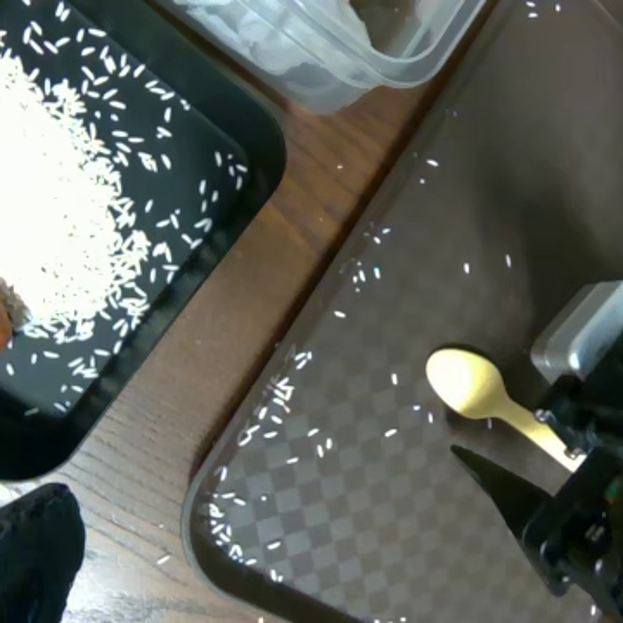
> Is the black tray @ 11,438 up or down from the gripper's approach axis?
down
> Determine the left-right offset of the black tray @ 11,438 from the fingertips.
left: 5.8 inches
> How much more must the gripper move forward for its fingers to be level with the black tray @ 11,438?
5.0 inches
